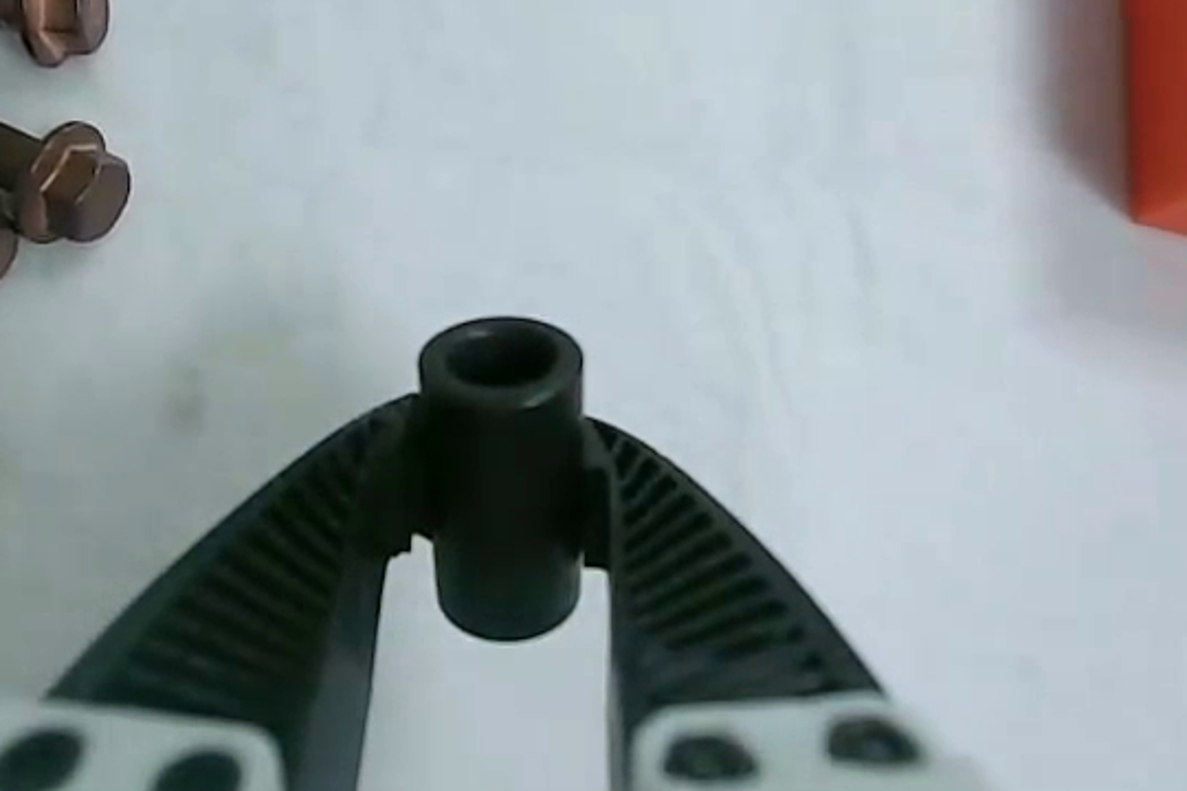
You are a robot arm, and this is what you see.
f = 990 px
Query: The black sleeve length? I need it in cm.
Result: 4.2
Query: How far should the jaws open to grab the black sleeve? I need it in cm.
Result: 2.1
